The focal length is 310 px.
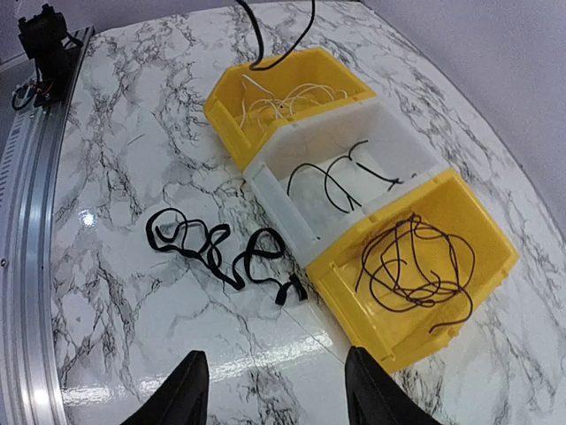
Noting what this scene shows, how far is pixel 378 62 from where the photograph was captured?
513mm

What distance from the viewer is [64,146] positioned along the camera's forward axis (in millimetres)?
365

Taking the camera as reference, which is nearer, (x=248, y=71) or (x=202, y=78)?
(x=248, y=71)

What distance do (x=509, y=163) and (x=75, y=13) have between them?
39.14 inches

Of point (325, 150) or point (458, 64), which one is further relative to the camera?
point (458, 64)

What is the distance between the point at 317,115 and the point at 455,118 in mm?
314

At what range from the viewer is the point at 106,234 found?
30.3cm

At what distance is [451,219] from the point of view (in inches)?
11.35

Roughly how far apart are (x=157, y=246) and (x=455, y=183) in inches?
12.30

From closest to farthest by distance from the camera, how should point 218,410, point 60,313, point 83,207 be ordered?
point 218,410, point 60,313, point 83,207

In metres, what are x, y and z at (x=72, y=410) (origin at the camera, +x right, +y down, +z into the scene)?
(-0.195, 0.192, 0.204)

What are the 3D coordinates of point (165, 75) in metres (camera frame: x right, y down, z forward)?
(-0.183, -0.224, 0.452)

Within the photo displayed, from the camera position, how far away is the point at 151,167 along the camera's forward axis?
0.352 m

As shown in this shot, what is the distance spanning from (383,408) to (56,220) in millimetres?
384

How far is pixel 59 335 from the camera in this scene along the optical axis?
0.789 feet

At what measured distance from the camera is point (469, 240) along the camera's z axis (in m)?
0.273

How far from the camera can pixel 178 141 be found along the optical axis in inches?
14.79

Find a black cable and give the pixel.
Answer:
[260,40]
